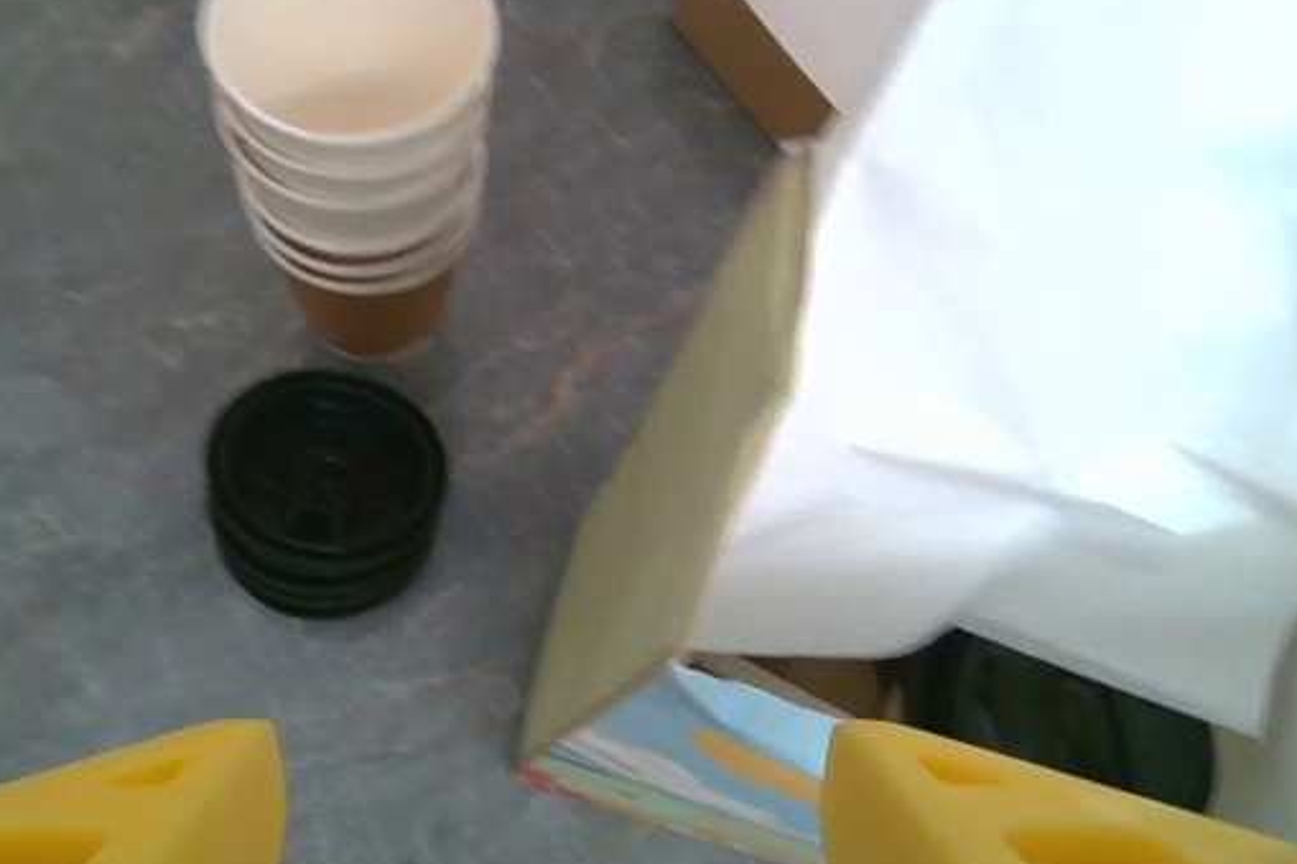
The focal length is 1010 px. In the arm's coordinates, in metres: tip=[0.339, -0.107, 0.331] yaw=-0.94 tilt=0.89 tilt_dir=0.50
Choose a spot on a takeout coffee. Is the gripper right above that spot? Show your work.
Takeout coffee: pixel (1074, 720)
Spot straight below the gripper: (435, 827)
Error right in the image ≈ 0.181 m
Error up in the image ≈ 0.025 m
Image right, in the arm's axes = (cos(yaw), sin(yaw)) = (cos(-0.94), sin(-0.94)) = (0.590, -0.808)
Image up, in the arm's axes = (-sin(yaw), cos(yaw)) = (0.808, 0.590)
Move = error right * image right + error up * image up = 0.181 * (0.590, -0.808) + 0.025 * (0.808, 0.590) = (0.127, -0.131) m
Target = tip + move = (0.339, -0.107) + (0.127, -0.131) = (0.466, -0.238) m
Length of the move = sqrt(0.127^2 + (-0.131)^2) = 0.182 m
Lined up (within 0.02 m)? 0.182 >= 0.02, so no
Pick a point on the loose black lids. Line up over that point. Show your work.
Loose black lids: pixel (327, 490)
Spot straight below the gripper: (435, 827)
Error right in the image ≈ -0.048 m
Error up in the image ≈ 0.118 m
Image right, in the arm's axes = (cos(yaw), sin(yaw)) = (cos(-0.94), sin(-0.94)) = (0.590, -0.808)
Image up, in the arm's axes = (-sin(yaw), cos(yaw)) = (0.808, 0.590)
Move = error right * image right + error up * image up = -0.048 * (0.590, -0.808) + 0.118 * (0.808, 0.590) = (0.067, 0.108) m
Target = tip + move = (0.339, -0.107) + (0.067, 0.108) = (0.406, 0.001) m
Length of the move = sqrt(0.067^2 + 0.108^2) = 0.127 m
Lined up to begin with (within 0.02 m)? 0.127 >= 0.02, so no
